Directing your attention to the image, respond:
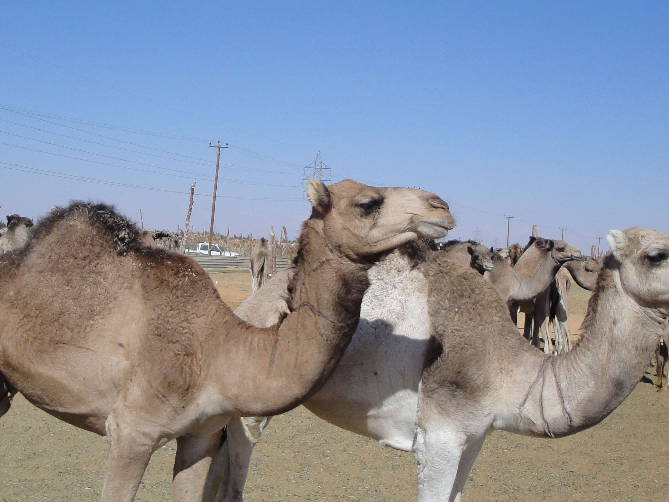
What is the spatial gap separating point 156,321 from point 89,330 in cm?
40

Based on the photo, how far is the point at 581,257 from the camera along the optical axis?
1441 centimetres

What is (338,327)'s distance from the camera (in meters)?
3.45

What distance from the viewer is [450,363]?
4518 millimetres

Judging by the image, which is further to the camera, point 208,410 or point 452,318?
point 452,318

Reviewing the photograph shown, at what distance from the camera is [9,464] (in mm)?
7727

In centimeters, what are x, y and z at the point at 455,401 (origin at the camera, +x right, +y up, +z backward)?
(72, -91, -448)

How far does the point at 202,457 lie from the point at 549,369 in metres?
2.12

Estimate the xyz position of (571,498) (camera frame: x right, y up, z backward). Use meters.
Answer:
(2.56, -2.69, -8.20)

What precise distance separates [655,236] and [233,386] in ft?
8.04

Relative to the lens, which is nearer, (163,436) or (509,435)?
(163,436)

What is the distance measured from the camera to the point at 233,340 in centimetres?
385

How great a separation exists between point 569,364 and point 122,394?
2544 mm

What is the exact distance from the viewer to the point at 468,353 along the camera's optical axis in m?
4.55

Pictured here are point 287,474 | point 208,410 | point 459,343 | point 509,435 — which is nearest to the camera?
point 208,410

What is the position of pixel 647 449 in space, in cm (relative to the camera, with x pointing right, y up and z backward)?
(436, -277, -1058)

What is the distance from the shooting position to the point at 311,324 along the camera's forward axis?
11.5 feet

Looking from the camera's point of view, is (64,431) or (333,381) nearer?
(333,381)

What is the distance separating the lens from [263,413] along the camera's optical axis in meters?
3.68

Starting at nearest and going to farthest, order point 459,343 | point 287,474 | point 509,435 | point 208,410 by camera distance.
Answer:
point 208,410 → point 459,343 → point 287,474 → point 509,435

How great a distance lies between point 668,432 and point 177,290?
9.96m

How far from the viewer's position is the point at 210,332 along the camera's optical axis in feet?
12.9

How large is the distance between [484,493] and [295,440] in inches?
112
